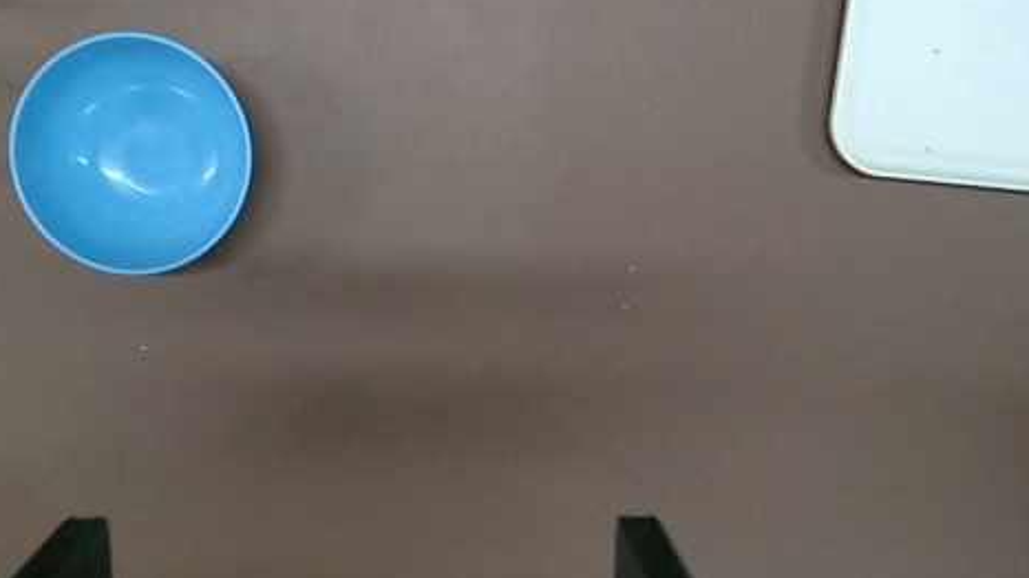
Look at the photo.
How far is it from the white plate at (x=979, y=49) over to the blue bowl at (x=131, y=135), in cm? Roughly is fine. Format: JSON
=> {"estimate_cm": 52}
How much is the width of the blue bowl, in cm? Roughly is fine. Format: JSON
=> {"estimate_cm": 13}
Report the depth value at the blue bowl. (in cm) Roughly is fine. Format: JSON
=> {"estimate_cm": 51}
